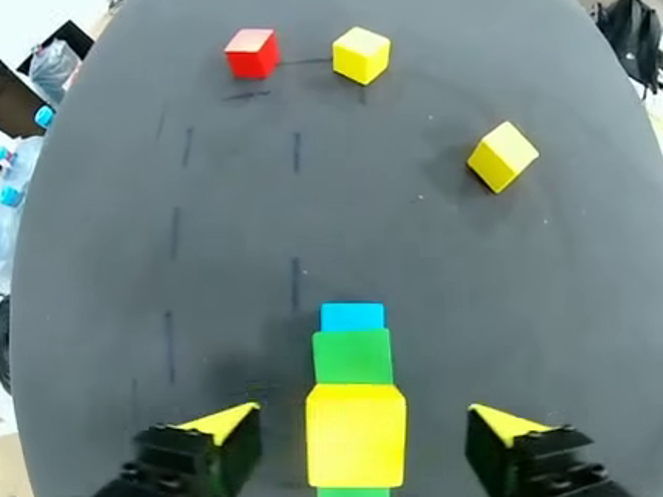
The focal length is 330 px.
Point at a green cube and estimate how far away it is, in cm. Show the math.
Position in the image: (349, 358)
Endpoints: (313, 356), (391, 356)
Size in the image = 391 - 313 = 78 px
True size ≈ 3.0 cm
Depth = focal length · true size / size in the image = 330 · 3.0 / 78 = 12.7 cm
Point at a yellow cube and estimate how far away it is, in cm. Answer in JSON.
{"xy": [358, 50], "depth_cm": 18.0}
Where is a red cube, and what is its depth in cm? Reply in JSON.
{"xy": [251, 50], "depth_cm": 17.8}
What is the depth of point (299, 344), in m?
0.182
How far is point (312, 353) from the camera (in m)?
0.182
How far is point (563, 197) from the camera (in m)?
0.205
